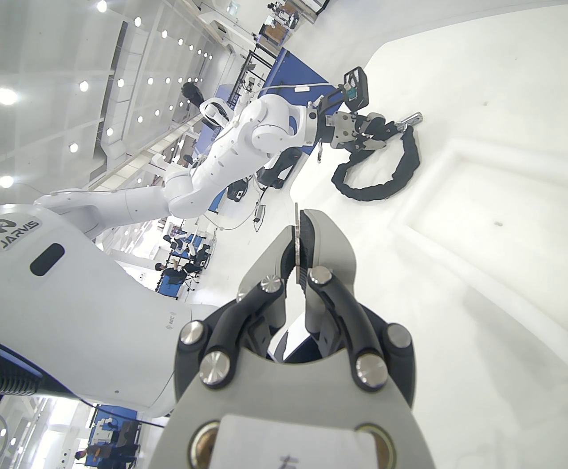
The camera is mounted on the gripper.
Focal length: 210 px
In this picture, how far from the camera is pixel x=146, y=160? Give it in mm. 5242 mm
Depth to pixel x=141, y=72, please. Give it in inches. 170.8 in
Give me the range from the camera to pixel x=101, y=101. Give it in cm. 371.7 cm
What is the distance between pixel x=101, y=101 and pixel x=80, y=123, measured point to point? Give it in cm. 60.2 cm
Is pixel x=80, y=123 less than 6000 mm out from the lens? yes
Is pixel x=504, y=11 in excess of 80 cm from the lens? yes
